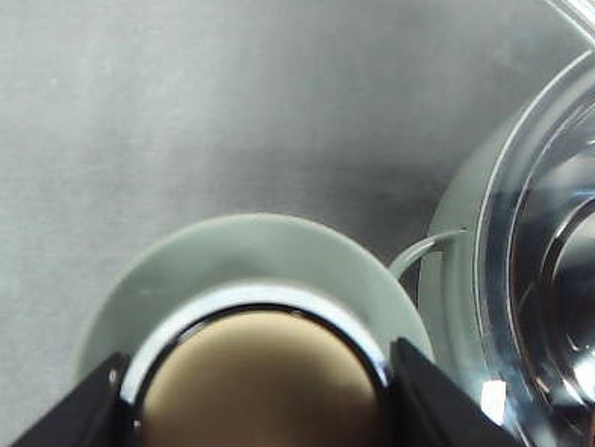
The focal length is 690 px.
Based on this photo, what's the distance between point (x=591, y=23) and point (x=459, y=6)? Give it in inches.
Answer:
around 12.2 in
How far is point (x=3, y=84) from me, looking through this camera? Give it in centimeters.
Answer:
around 44.7 cm
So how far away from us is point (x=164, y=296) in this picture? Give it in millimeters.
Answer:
around 123 mm
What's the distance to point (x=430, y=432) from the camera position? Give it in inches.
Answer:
around 3.9 in
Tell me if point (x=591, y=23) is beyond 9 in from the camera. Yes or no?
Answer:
no
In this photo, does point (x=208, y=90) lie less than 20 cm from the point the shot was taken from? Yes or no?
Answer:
no
